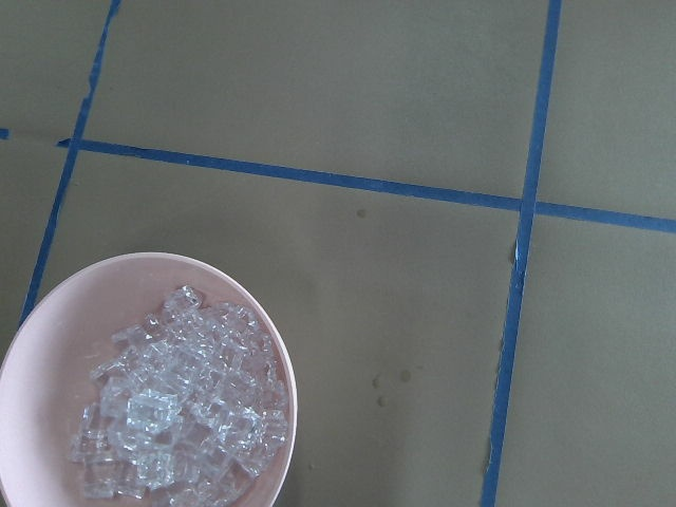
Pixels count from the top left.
1. I'm wondering how far the spot at <576, 286> is from the spot at <261, 226>. Report lengths in cm. A rough figure will do. Don't use digits.
twenty-six centimetres
2. I'm wondering how far the spot at <594, 354> is from the spot at <324, 246>. Report lengths in cm. A rough figure will do. Don't use digits.
twenty-two centimetres
3. I'm wondering how far the spot at <191, 23> is from the spot at <139, 427>. Report lengths in cm. A rough figure will do. Don't use digits.
thirty-six centimetres
4. Which of these is closer to the viewer: the spot at <324, 246> or the spot at <139, 427>?
the spot at <139, 427>
5. Estimate the distance from the camera to the spot at <576, 286>. Report lengths in cm. A rough figure will do. Don't use digits.
thirty-eight centimetres
6. what depth is the spot at <594, 354> at
Report lengths in cm. A rough figure will do. Don't use digits.
thirty-seven centimetres
7. I'd like the distance from the camera to the spot at <434, 260>. Report lengths in cm. A rough figure will do. Don't use digits.
thirty-nine centimetres
